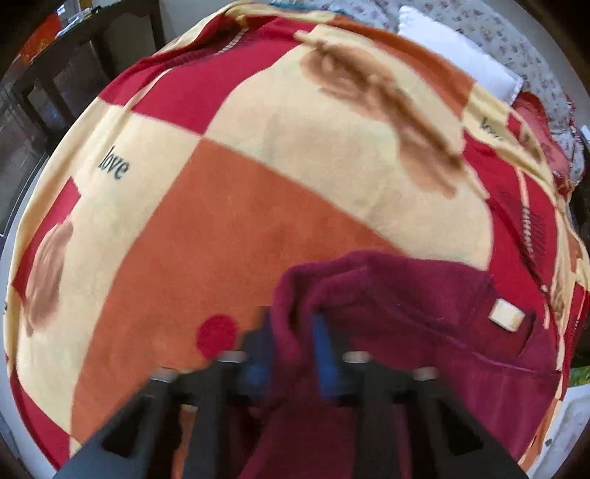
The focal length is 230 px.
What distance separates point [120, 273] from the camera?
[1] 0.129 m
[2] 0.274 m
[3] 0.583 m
1
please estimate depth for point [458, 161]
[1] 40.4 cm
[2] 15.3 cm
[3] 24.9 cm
2
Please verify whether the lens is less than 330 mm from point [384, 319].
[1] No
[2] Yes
2
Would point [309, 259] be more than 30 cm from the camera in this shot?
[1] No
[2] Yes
1
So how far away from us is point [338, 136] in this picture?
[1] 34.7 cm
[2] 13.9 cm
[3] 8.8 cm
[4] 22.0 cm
2
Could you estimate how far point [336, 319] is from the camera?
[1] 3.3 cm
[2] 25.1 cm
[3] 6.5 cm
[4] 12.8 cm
4
